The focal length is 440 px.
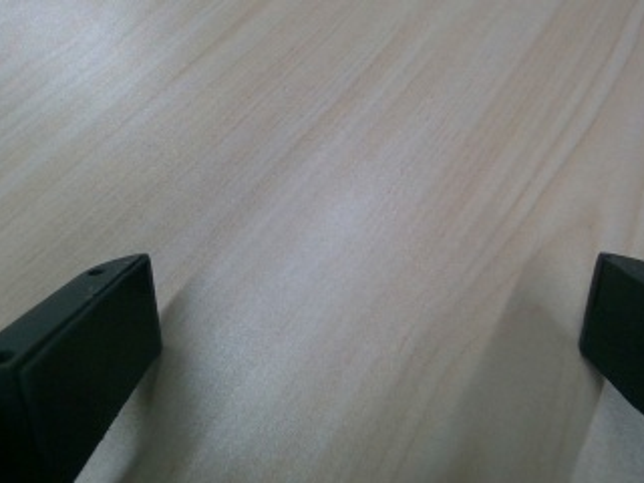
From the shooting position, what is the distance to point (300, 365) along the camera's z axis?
0.096 m

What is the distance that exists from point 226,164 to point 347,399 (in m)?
0.069

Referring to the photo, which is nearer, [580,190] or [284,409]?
[284,409]

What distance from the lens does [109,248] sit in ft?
0.358

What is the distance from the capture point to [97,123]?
0.417 feet

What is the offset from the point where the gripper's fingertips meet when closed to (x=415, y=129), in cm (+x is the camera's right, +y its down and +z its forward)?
(1.6, -4.0, 1.2)

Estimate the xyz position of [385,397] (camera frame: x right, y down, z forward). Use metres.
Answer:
(0.013, 0.033, 0.093)

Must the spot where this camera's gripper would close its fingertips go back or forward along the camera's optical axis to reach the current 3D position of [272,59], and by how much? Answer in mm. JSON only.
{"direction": "forward", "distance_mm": 25}

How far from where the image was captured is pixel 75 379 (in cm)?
6.1

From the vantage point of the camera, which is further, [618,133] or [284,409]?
[618,133]

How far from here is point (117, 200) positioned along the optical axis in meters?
0.116

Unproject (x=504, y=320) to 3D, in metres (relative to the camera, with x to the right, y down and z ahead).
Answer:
(0.042, 0.018, 0.100)

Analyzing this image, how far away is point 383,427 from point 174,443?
43 mm

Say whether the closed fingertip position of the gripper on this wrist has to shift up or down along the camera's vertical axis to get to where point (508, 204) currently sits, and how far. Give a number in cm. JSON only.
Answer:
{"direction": "up", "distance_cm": 1.7}

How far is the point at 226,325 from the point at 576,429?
78 millimetres

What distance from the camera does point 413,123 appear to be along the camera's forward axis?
0.415ft

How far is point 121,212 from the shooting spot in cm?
11.4

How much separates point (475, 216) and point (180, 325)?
77mm

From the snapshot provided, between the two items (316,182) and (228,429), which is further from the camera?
(316,182)

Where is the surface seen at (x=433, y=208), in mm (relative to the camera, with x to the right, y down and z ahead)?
(29, -9, 113)

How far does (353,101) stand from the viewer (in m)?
0.130

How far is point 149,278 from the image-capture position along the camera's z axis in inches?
3.27

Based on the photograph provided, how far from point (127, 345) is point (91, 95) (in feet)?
0.303

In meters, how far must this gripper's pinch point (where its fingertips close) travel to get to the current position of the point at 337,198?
0.020
